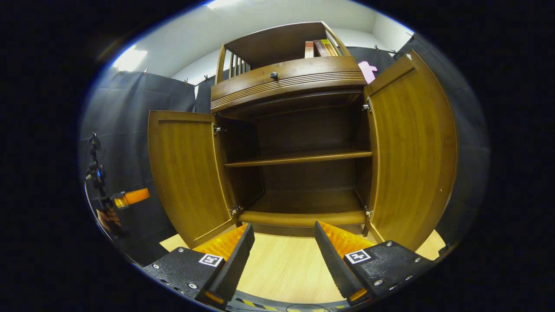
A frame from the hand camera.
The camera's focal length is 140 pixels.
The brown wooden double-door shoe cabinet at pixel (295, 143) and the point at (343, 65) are 584 millimeters apart.
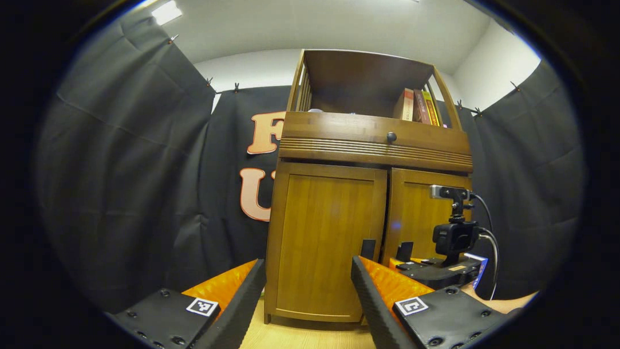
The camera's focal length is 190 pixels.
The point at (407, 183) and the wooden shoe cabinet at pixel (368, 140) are 161 millimeters apart.
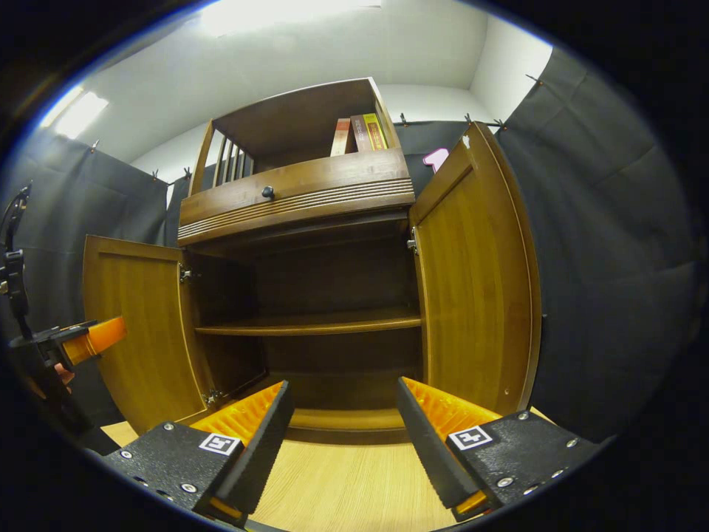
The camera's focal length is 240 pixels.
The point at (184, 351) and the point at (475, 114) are 1857 millimeters apart.
